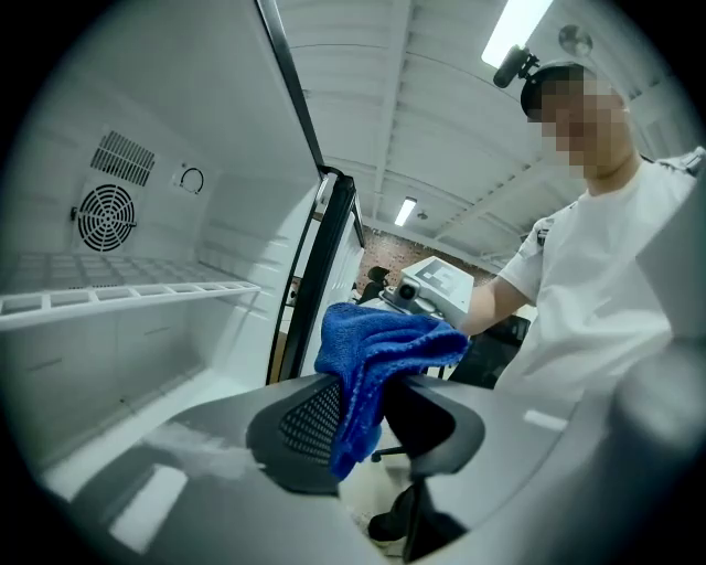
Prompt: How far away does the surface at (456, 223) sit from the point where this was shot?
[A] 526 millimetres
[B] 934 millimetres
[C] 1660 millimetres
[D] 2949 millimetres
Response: [D] 2949 millimetres

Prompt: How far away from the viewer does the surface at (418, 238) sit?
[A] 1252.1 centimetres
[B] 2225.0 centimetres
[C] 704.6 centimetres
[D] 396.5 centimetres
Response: [D] 396.5 centimetres

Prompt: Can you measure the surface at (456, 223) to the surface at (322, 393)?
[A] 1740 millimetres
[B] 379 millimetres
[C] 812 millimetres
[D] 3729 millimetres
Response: [D] 3729 millimetres

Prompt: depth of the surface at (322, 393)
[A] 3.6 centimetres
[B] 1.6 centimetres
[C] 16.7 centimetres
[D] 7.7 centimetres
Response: [D] 7.7 centimetres

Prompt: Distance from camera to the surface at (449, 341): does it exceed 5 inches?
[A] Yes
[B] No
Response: [B] No

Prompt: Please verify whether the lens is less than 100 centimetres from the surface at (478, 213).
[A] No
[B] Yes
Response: [A] No

